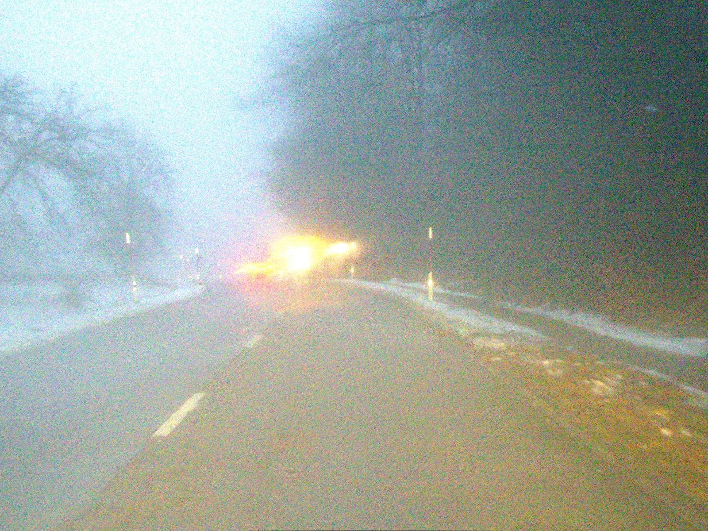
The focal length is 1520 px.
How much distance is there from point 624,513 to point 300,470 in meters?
2.68

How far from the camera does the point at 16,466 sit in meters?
11.1

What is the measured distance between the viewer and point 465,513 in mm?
9074

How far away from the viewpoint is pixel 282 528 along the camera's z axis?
28.6 feet

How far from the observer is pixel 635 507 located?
947cm

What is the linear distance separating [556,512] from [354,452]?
301cm

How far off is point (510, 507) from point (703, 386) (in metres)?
8.67

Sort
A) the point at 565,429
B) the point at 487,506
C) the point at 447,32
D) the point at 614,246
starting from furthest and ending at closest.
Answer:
the point at 614,246, the point at 447,32, the point at 565,429, the point at 487,506

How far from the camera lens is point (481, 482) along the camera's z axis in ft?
34.1

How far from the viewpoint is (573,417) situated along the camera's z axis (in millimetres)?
14453

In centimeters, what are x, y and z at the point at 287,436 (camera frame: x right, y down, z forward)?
(-57, 144, 1289)

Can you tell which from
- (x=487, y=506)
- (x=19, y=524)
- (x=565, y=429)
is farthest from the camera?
(x=565, y=429)

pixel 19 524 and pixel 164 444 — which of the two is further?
pixel 164 444

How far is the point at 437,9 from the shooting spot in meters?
29.3

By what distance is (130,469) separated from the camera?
35.3 feet

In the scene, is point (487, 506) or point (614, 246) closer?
point (487, 506)

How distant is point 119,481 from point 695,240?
25861mm

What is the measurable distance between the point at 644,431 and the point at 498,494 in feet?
11.6

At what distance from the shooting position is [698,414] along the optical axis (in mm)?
13556

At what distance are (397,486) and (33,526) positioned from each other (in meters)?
2.66

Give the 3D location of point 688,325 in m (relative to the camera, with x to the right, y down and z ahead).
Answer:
(6.94, 1.24, 31.42)

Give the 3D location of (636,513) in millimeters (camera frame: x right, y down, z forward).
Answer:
(1730, 1511, 9303)

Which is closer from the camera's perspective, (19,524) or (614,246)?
(19,524)
